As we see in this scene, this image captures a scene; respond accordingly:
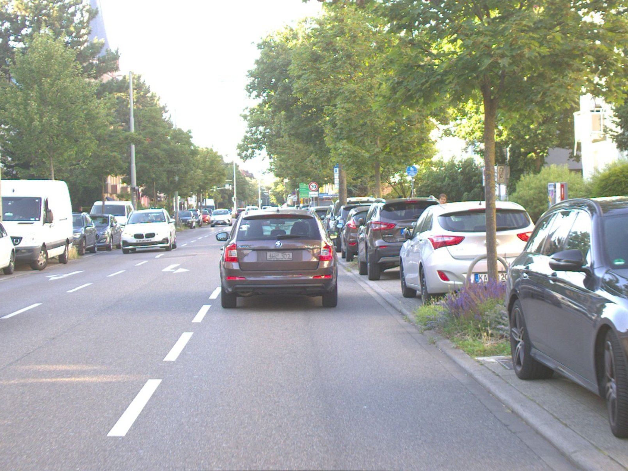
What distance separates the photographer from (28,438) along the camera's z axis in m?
8.85

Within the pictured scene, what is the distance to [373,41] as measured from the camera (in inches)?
1289

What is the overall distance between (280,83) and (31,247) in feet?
49.5

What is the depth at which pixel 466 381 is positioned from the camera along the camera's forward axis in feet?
38.4

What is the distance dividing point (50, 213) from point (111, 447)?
30.6m

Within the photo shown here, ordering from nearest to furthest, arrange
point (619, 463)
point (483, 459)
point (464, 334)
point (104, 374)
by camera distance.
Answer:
point (619, 463) < point (483, 459) < point (104, 374) < point (464, 334)

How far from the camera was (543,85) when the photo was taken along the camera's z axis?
52.4ft

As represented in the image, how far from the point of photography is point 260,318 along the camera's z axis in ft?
58.9

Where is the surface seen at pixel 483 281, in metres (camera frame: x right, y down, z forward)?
(2.28, 0.61, 18.11)

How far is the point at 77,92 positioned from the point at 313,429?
3687 cm

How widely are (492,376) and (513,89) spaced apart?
5.43 meters

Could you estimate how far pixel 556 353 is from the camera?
10.2m

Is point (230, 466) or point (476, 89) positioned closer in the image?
point (230, 466)

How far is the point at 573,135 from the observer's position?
206 feet

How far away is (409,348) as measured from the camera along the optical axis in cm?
1433

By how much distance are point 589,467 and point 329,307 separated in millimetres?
12098

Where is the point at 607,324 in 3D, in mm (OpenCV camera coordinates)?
(1852, 560, 8522)

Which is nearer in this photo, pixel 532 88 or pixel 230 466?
pixel 230 466

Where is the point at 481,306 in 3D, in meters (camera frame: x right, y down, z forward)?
(1.84, 0.78, 14.83)

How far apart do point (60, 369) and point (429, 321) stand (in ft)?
16.6

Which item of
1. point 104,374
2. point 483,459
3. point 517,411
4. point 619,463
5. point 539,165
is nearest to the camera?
point 619,463

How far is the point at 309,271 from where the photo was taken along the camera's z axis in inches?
736
